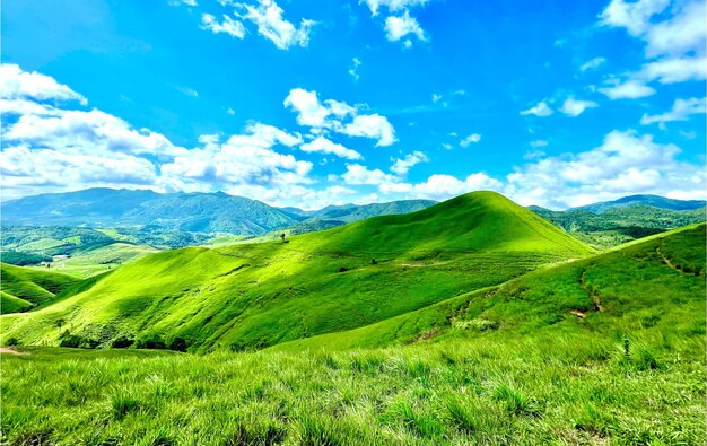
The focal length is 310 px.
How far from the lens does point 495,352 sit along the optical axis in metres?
7.27

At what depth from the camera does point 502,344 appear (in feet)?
26.2

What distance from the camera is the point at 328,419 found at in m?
3.85

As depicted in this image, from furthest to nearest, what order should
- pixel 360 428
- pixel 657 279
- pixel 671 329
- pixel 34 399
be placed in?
1. pixel 657 279
2. pixel 671 329
3. pixel 34 399
4. pixel 360 428

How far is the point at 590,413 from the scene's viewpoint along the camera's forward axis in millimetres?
3832

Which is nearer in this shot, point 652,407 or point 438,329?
point 652,407

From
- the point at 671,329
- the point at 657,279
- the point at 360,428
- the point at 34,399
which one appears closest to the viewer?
the point at 360,428

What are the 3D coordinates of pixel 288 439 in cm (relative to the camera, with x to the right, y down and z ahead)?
(-78, 262, 371)

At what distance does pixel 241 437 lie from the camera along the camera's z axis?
12.4 ft

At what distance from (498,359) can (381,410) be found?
3317mm

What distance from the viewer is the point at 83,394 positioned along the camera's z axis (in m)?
4.91

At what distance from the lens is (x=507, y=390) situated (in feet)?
14.8

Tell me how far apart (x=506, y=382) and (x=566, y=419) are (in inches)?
48.0

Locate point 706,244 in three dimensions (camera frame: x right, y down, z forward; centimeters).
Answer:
(4569, 278, 3981)

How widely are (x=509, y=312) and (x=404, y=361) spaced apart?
45424 millimetres

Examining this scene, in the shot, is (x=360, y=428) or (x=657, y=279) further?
(x=657, y=279)

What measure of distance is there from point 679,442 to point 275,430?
15.0 ft

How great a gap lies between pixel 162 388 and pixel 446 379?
15.9 ft

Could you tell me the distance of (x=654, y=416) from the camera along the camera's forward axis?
12.4 feet

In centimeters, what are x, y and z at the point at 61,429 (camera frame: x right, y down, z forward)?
(-371, 263, 391)

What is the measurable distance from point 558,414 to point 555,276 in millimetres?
56247

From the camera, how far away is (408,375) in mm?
6168
